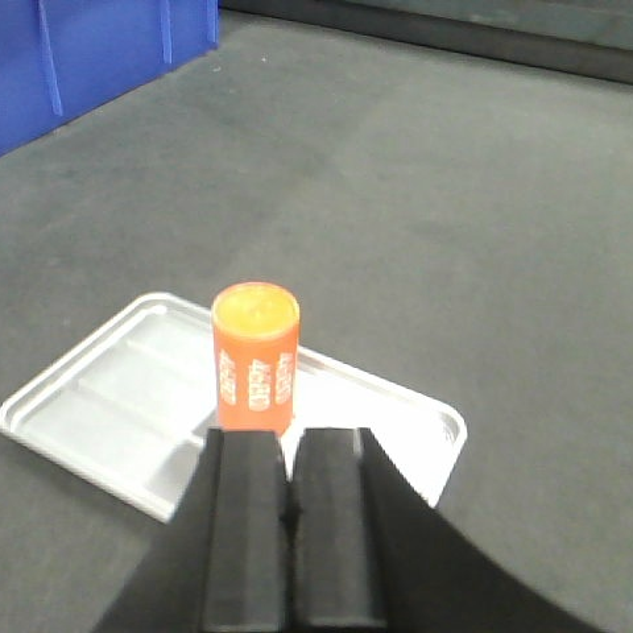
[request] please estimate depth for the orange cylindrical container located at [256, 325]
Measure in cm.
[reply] 32.7
